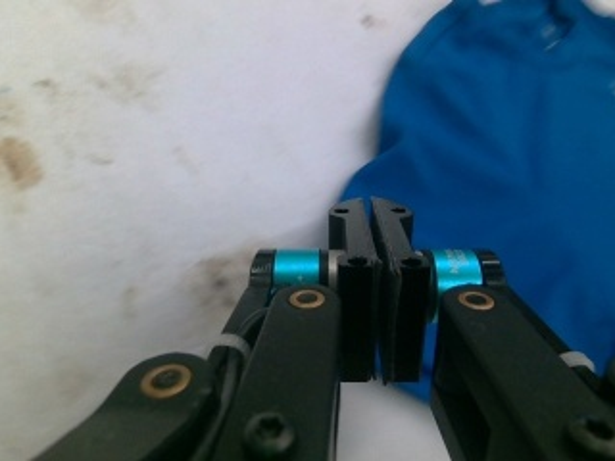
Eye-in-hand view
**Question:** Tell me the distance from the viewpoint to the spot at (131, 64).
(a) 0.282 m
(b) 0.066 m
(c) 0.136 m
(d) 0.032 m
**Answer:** (c) 0.136 m

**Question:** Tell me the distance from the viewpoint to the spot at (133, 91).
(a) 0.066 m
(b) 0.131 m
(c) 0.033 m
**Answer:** (b) 0.131 m

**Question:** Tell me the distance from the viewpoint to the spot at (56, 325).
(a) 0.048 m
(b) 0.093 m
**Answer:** (b) 0.093 m

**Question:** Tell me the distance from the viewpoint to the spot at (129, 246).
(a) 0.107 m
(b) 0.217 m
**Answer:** (a) 0.107 m

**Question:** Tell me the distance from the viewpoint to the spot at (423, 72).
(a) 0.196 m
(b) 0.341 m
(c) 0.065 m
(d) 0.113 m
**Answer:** (a) 0.196 m

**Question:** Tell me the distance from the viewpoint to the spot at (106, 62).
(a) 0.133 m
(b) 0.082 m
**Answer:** (a) 0.133 m

